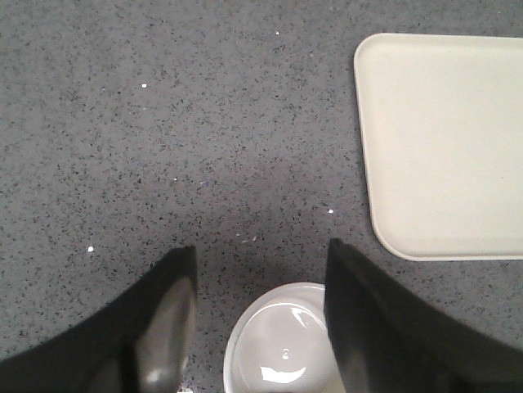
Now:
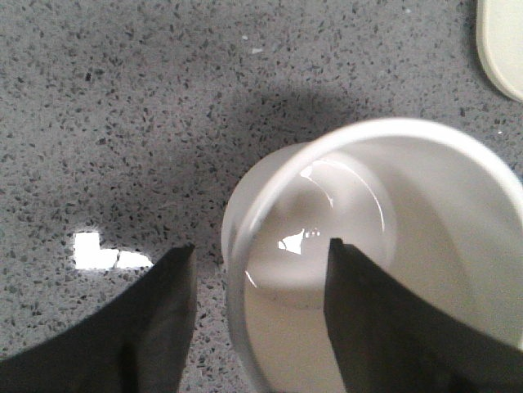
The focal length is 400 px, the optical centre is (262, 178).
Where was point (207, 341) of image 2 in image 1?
out of view
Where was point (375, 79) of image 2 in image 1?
[316, 251]
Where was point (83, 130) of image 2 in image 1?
hidden
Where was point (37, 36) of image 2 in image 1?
[126, 246]
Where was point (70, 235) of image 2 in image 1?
hidden
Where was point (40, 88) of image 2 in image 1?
[126, 274]
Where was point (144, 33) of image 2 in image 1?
[182, 238]
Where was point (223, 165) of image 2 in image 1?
[228, 311]
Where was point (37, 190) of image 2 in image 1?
hidden
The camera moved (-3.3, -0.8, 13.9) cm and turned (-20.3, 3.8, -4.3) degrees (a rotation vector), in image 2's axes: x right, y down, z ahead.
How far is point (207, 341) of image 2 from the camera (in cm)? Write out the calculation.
Same point in image 1: out of view, so can't triangulate
Depth ≈ 19.1 cm
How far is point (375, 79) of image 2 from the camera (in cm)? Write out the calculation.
Same point in image 1: (316, 251)
Lens distortion: small
With the camera's turn undone = (316, 251) rotated by (20.3, -3.8, 4.3) degrees = (289, 111)
Disparity in x = 289 - 375 = -86 px
Pixels from centre = 289 - 262 = 27 px
Depth = (focal length · move right - pixels from centre · move ahead) / disparity = (400 · (-3.3) - 27 · 13.9) / (-86) = (-1320 - 375.3) / (-86) = -1695.3 / (-86) = 19.7 cm
